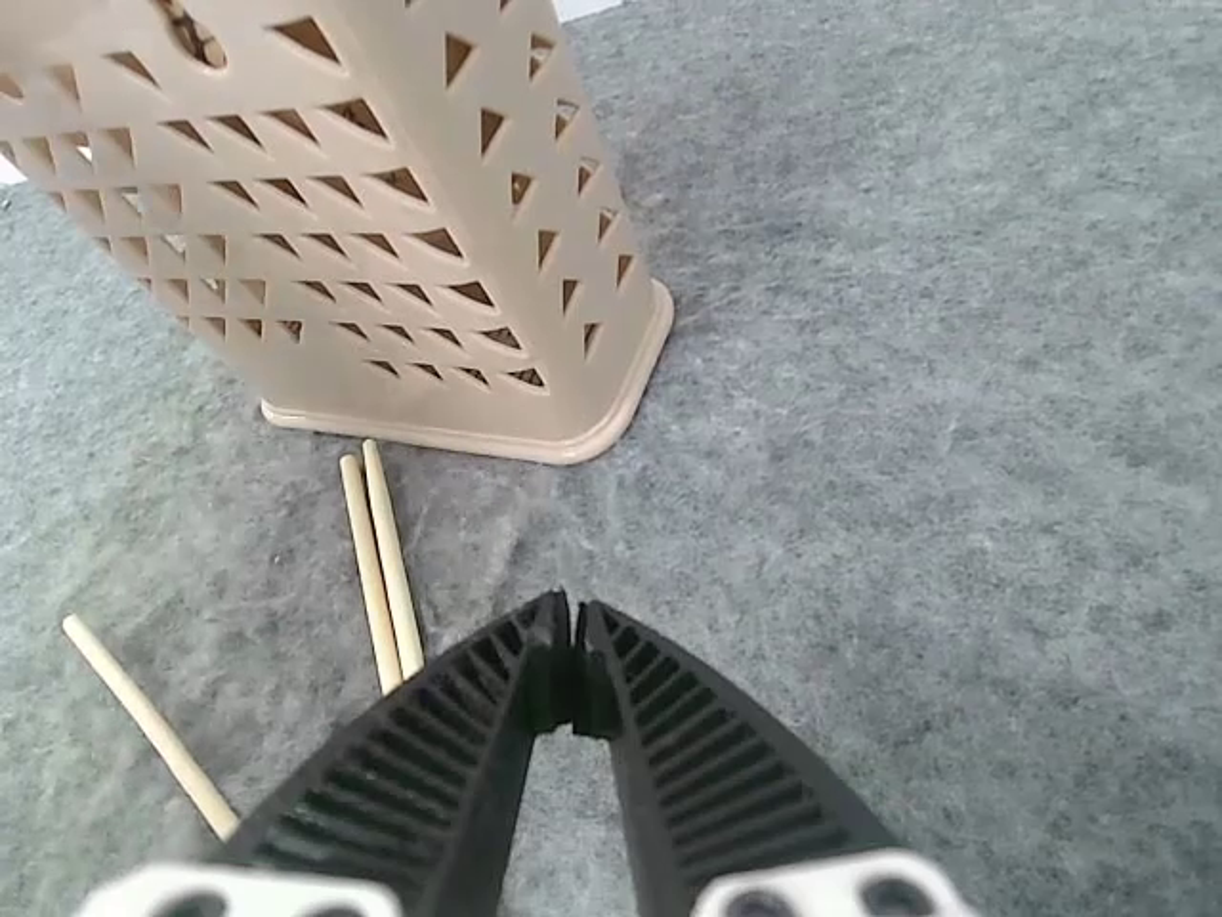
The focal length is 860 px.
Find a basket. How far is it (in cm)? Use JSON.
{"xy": [384, 232], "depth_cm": 18.4}
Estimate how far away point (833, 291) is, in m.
0.248
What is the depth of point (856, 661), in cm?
18.7
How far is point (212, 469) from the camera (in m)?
0.284
